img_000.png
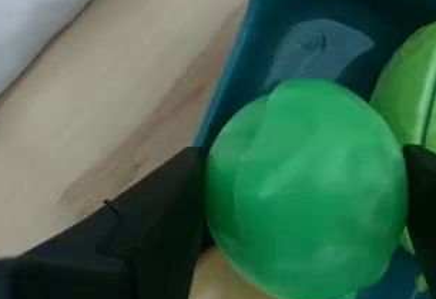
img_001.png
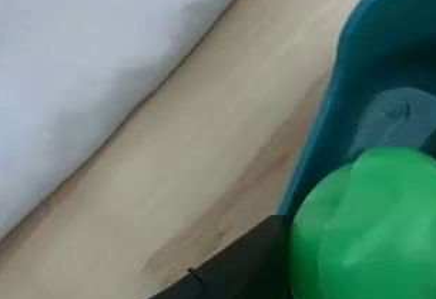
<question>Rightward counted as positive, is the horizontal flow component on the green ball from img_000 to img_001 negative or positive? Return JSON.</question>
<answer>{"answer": "positive"}</answer>
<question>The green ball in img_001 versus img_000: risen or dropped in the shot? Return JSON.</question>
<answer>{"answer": "dropped"}</answer>
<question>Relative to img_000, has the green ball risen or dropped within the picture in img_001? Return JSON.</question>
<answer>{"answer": "dropped"}</answer>
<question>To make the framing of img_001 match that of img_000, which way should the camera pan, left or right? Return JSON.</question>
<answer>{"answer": "right"}</answer>
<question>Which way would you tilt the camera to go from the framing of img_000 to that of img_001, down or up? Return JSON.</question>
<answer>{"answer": "up"}</answer>
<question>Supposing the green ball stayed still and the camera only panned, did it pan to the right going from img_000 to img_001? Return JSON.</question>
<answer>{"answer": "no"}</answer>
